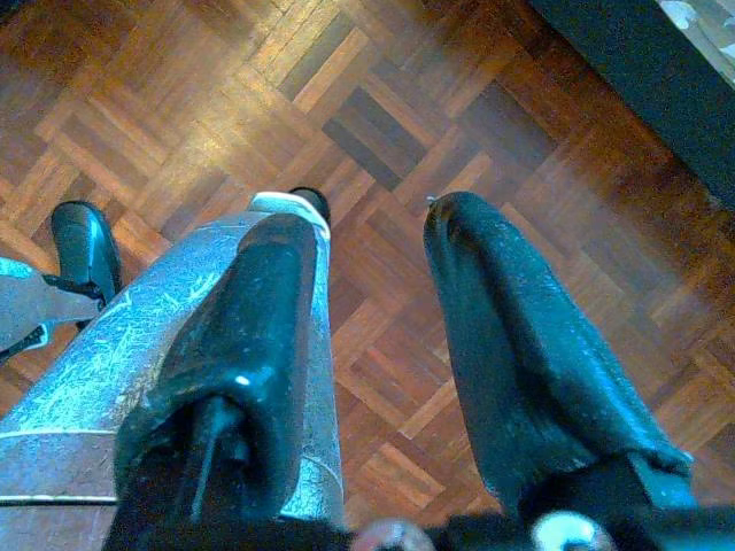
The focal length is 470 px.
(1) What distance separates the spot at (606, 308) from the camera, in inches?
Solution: 26.9 inches
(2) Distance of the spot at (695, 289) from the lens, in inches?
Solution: 26.7 inches
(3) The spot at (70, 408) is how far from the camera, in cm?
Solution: 9.8 centimetres
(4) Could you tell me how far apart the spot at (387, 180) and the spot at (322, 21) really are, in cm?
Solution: 21.8 centimetres
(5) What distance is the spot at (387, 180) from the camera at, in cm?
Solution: 63.0 centimetres
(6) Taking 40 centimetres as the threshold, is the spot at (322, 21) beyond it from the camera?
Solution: yes
